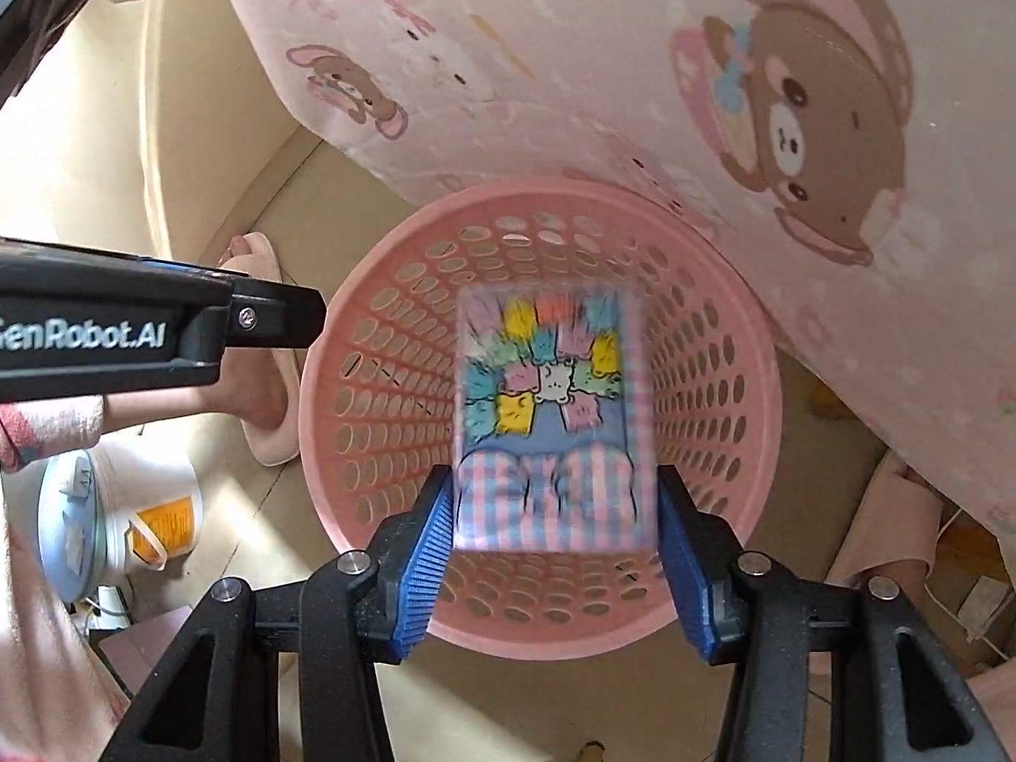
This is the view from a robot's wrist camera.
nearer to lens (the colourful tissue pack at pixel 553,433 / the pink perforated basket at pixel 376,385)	The colourful tissue pack
